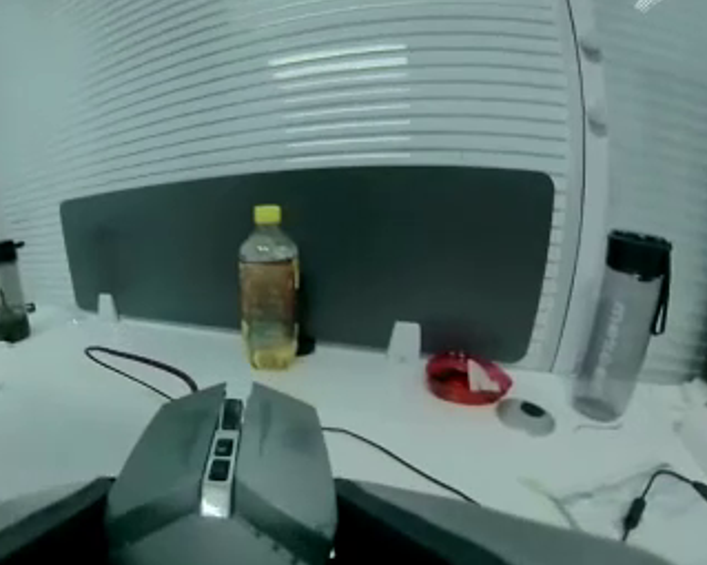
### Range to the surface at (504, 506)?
Around 9.7 inches.

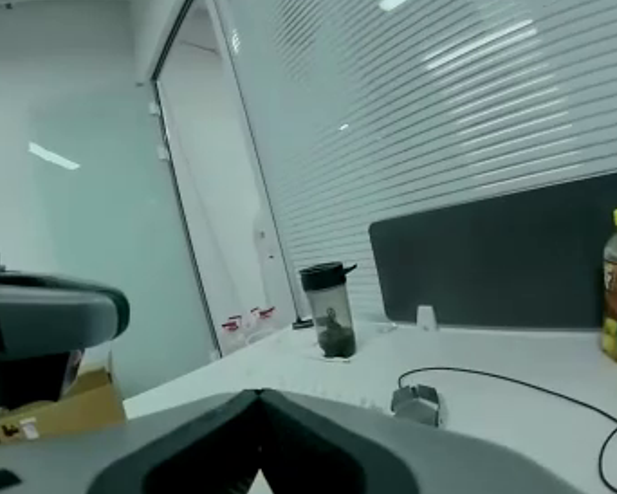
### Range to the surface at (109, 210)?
Around 54.9 inches.

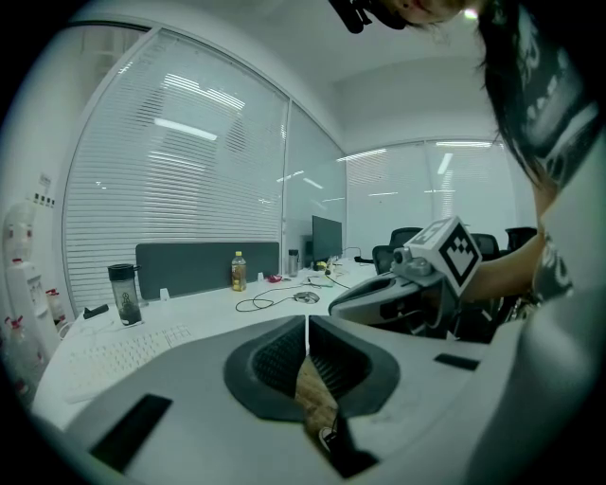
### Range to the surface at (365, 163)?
Around 73.3 inches.

